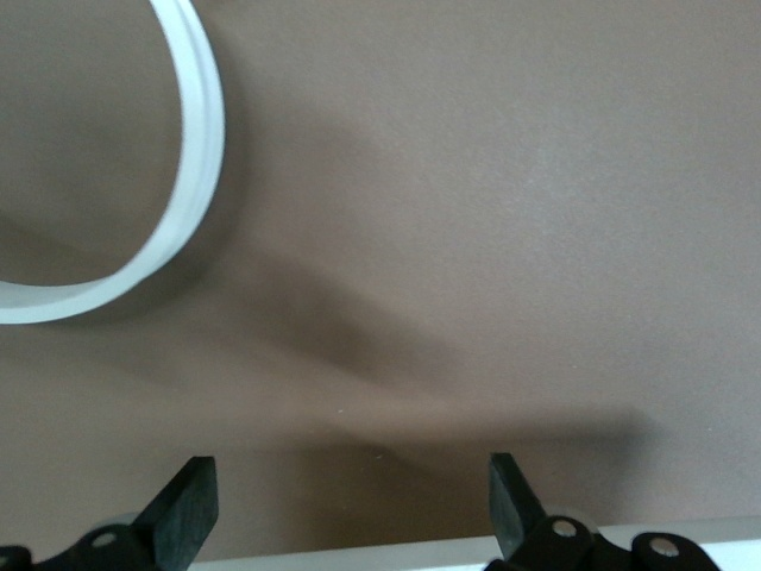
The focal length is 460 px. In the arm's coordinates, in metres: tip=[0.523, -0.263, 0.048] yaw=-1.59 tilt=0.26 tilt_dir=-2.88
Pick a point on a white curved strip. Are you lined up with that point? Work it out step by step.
White curved strip: pixel (25, 303)
Going straight down, the gripper lands at: (353, 385)
Error right in the picture ≈ -0.124 m
Error up in the picture ≈ 0.053 m
Picture right, in the arm's axes = (cos(yaw), sin(yaw)) = (cos(-1.59), sin(-1.59)) = (-0.019, -1.000)
Picture up, in the arm's axes = (-sin(yaw), cos(yaw)) = (1.000, -0.019)
Move = error right × picture right + error up × picture up = -0.124 × (-0.019, -1.000) + 0.053 × (1.000, -0.019) = (0.055, 0.123) m
New position = tip + move = (0.523, -0.263) + (0.055, 0.123) = (0.578, -0.140) m
Distance to move = √(0.055² + 0.123²) = 0.135 m
Lined up (within 0.02 m)? 0.135 ≥ 0.02, so no
